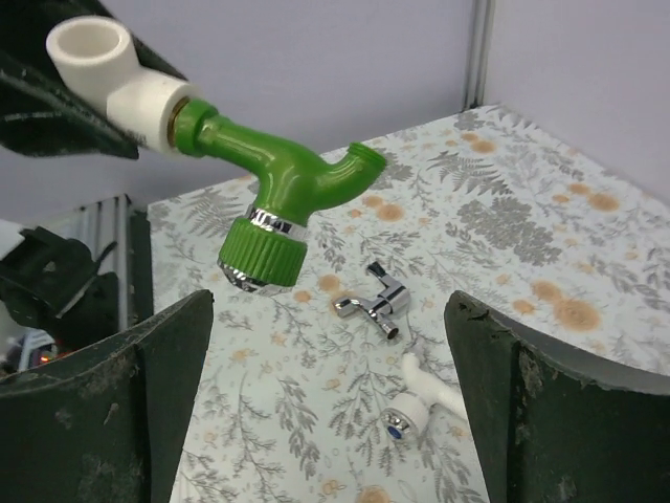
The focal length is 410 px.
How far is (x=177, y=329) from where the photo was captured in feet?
0.386

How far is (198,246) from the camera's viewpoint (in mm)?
617

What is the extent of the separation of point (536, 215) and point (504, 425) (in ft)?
1.798

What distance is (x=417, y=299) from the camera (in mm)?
499

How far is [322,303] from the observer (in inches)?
20.16

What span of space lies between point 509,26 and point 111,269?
787mm

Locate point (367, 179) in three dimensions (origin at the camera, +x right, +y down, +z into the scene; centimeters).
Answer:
(1.6, -3.3, 18.6)

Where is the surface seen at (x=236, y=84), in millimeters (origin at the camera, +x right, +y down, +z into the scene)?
(-166, -287, 696)

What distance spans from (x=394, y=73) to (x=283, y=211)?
70.0 centimetres

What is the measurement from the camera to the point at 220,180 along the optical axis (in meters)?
0.797

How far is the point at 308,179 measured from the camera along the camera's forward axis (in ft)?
0.602

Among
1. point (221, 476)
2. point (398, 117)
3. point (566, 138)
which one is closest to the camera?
point (221, 476)

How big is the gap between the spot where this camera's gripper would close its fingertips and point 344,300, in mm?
342

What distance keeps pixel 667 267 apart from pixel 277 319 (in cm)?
47.4

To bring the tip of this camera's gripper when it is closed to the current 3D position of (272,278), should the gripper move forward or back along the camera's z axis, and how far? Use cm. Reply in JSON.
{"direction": "forward", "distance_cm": 3.5}

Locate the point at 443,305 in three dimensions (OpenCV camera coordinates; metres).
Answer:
(0.131, 0.062, 0.488)

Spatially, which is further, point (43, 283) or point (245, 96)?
point (245, 96)

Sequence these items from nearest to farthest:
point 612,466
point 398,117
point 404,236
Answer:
point 612,466 → point 404,236 → point 398,117

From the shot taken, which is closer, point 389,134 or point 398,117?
point 389,134

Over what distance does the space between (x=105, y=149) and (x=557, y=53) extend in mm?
715

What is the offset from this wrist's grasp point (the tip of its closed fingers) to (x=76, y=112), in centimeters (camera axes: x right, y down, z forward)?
(-11.2, -8.0, 3.2)

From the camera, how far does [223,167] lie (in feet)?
2.568

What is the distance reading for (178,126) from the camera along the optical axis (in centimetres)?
18.5

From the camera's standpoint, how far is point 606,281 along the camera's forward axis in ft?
1.592

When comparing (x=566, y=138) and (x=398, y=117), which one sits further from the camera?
(x=398, y=117)

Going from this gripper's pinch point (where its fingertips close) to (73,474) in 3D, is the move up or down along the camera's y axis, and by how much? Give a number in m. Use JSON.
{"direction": "down", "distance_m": 0.021}

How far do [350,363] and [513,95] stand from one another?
0.630 metres
